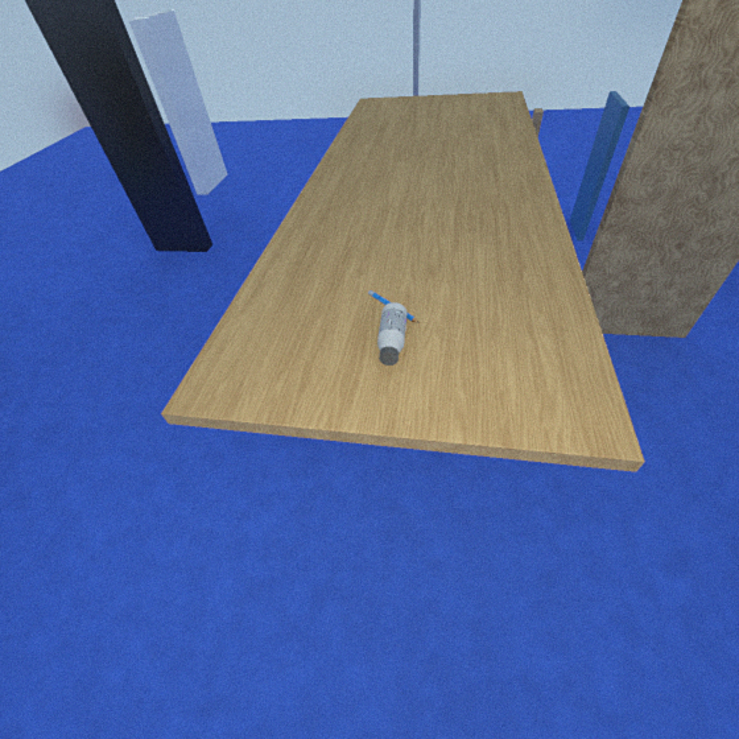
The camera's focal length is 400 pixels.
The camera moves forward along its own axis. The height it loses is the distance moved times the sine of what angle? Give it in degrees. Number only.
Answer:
47
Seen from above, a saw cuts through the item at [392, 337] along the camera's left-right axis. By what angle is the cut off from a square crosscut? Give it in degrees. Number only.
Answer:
12
